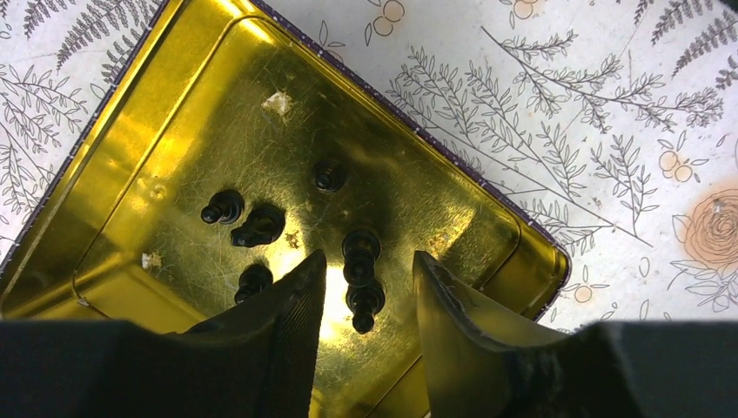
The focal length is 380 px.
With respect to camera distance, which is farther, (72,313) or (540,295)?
(72,313)

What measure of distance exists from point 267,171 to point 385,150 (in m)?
0.057

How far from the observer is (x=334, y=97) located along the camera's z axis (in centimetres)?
17.2

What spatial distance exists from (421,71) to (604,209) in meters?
0.114

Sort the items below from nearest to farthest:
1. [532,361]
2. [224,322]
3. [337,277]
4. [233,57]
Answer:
[532,361] → [224,322] → [233,57] → [337,277]

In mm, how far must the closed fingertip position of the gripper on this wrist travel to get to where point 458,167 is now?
49

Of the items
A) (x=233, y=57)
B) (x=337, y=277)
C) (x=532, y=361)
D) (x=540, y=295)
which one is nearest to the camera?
(x=532, y=361)

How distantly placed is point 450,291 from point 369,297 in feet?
0.297

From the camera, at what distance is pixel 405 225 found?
18.5 cm

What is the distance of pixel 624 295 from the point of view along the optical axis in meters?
0.197

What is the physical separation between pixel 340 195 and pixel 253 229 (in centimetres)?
4.3

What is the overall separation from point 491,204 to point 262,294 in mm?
123

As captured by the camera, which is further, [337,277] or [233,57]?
[337,277]

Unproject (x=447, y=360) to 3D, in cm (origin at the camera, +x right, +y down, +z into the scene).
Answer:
(1.6, 3.1, 7.8)

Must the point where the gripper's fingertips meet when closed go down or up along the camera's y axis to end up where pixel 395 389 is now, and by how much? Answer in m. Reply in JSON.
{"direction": "down", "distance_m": 0.078}

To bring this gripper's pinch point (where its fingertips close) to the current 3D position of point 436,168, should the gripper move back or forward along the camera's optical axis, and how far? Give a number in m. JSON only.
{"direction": "forward", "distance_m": 0.030}

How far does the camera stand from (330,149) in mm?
177

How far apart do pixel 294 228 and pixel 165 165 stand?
0.068m

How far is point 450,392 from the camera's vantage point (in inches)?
3.00

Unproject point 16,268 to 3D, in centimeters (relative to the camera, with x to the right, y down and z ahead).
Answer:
(-13.5, 2.1, 14.1)

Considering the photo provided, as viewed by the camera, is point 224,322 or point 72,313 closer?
point 224,322

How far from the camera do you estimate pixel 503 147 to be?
0.181m

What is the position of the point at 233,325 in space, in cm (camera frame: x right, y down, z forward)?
(-2.8, 2.2, 7.5)

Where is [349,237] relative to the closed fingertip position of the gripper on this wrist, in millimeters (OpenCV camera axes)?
(-10, -7, 35)

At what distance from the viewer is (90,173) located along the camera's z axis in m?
0.143

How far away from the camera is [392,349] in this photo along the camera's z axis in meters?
0.200

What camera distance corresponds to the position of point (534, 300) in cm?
14.9
